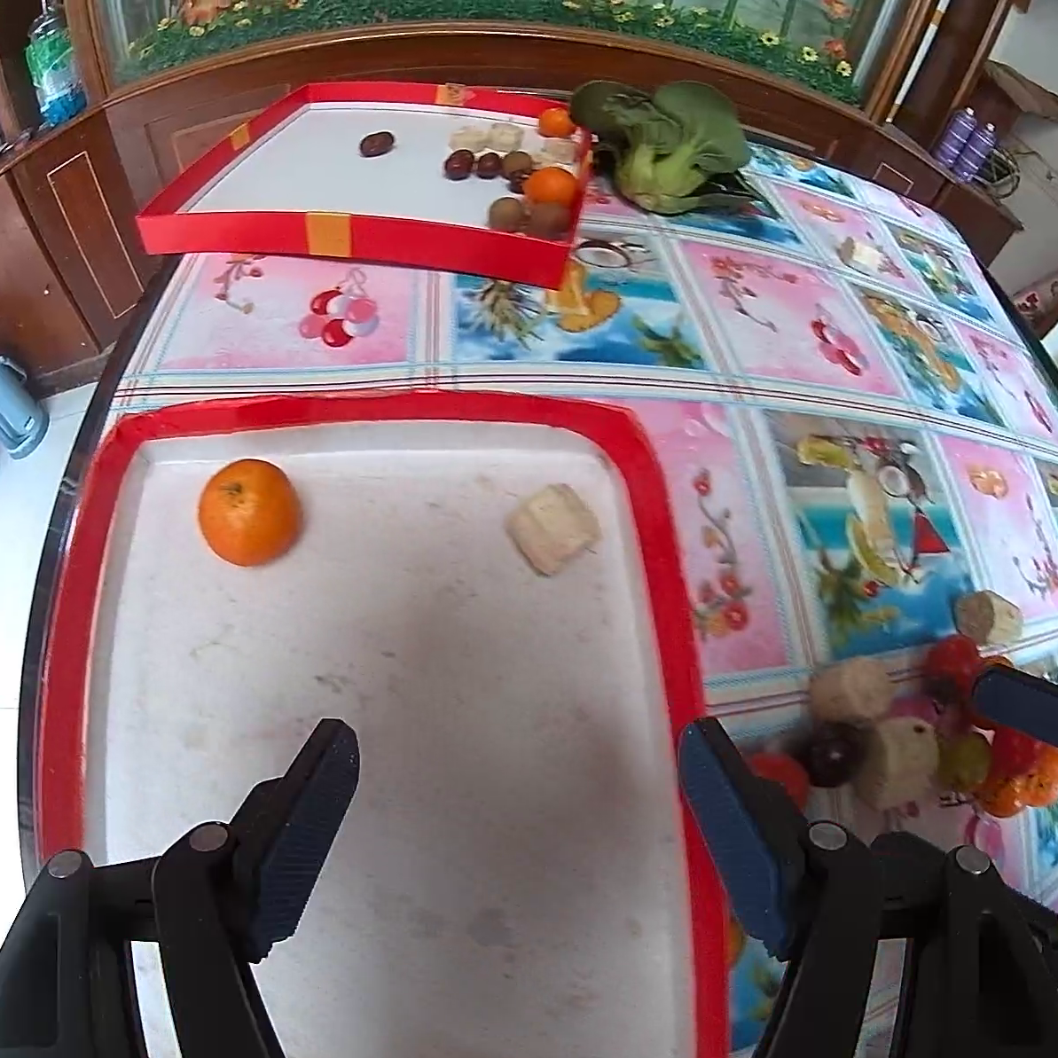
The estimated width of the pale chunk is 3 cm.
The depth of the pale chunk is 17 cm.
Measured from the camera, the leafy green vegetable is 26 cm away.
